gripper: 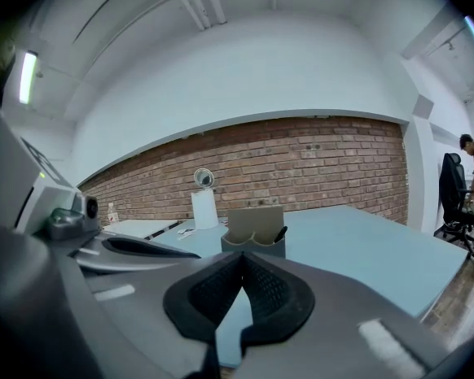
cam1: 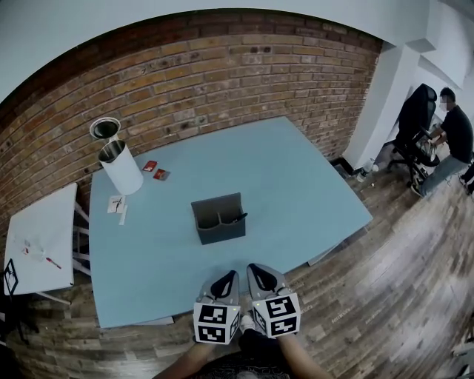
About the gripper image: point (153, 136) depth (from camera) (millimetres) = 826
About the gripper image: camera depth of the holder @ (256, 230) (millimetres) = 308
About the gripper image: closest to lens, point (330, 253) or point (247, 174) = point (330, 253)
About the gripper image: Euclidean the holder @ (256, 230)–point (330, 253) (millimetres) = 236
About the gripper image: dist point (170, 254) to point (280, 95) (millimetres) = 913
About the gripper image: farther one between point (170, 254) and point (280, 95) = point (280, 95)
